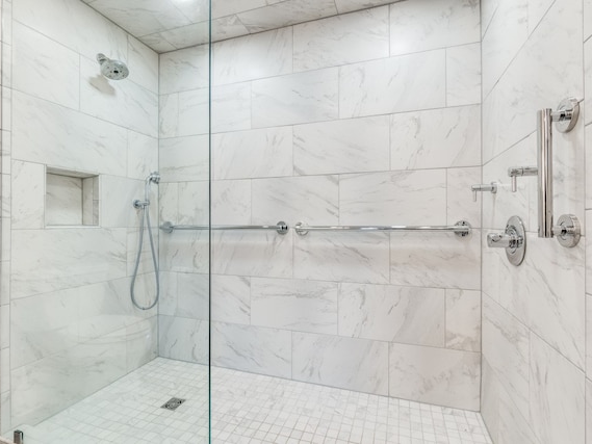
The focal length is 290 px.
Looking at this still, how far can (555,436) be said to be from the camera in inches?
27.4

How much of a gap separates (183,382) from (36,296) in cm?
76

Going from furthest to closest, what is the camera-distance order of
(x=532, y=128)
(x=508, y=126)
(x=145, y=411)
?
1. (x=145, y=411)
2. (x=508, y=126)
3. (x=532, y=128)

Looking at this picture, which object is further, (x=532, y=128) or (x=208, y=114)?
(x=208, y=114)

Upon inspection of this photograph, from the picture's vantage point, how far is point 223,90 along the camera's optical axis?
6.12 feet

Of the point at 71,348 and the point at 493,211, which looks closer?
the point at 493,211

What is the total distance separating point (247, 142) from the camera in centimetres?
180

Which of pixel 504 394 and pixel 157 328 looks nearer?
pixel 504 394

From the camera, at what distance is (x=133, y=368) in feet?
4.83

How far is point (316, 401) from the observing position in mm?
1475

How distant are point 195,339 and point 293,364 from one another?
57cm

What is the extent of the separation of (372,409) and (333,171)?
3.98ft

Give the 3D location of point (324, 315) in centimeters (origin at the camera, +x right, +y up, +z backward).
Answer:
(16, -52, -161)

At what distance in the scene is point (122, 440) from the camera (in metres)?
1.23

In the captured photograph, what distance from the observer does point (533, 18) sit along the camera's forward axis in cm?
85

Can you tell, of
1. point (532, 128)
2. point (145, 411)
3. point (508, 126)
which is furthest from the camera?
point (145, 411)

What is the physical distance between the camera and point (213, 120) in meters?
1.88

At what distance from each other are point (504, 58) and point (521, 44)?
0.16m

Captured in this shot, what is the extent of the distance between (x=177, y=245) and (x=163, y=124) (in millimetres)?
609

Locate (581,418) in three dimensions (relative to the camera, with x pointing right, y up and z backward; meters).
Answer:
(0.60, -0.41, -0.59)

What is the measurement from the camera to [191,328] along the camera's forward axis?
1.47 meters

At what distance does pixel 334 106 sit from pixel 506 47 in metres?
0.79

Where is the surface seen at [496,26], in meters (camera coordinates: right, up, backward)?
(0.82, 0.79, -1.15)
